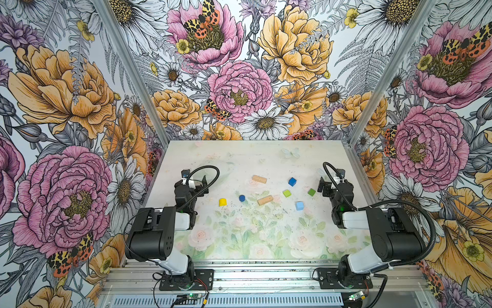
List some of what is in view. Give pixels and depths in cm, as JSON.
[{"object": "yellow wooden block", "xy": [222, 202], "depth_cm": 96.0}, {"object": "dark green wooden cube", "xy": [311, 191], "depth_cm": 100.9}, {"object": "white vented cable duct", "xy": [119, 300], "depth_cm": 71.0}]
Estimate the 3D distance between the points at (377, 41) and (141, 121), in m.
1.157
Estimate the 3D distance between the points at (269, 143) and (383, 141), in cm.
60.8
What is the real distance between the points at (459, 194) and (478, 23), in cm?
52.7
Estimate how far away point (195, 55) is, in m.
0.870
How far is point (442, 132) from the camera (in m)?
0.694
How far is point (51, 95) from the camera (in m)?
0.544
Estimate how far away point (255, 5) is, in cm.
74.3
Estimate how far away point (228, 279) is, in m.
0.767
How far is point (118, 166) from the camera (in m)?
0.815
